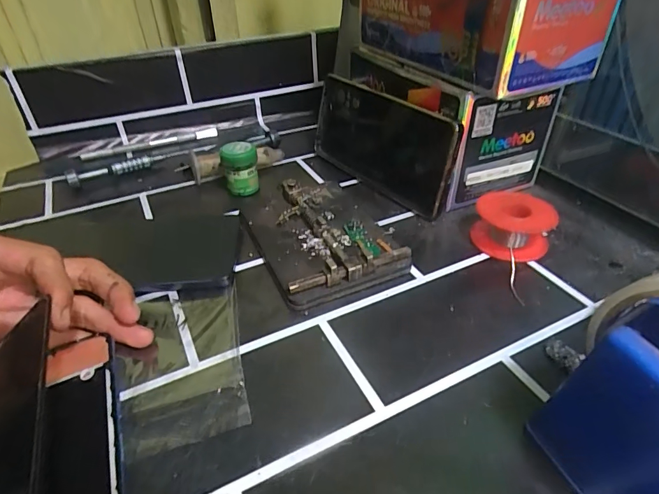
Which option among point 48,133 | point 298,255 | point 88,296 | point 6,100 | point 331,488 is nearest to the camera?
point 331,488

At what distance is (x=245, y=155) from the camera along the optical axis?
0.354 m

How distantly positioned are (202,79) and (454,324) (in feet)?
1.205

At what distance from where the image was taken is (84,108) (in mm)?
425

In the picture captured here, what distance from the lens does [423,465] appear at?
0.189 m

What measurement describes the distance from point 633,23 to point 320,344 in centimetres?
29.8

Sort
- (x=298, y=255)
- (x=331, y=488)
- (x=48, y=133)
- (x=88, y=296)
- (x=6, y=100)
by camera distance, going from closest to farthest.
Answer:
(x=331, y=488)
(x=88, y=296)
(x=298, y=255)
(x=48, y=133)
(x=6, y=100)

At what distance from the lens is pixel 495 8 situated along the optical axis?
0.853 ft

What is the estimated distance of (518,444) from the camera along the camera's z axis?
19.4 cm

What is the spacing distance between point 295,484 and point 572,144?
13.84 inches

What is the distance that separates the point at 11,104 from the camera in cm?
85.4

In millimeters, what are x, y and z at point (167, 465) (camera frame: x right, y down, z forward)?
(-73, 98, 192)

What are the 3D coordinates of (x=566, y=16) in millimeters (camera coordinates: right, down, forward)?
(148, -145, 267)

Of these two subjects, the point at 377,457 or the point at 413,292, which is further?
the point at 413,292

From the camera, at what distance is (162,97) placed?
452 millimetres

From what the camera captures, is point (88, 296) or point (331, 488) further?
point (88, 296)

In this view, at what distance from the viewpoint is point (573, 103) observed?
34.4cm

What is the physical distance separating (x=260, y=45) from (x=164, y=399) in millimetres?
392

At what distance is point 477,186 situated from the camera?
0.345 meters

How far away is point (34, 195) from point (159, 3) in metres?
0.571

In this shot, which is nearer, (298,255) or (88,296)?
(88,296)

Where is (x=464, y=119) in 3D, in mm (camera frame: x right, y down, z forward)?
(96, -91, 304)

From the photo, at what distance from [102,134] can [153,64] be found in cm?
9.0
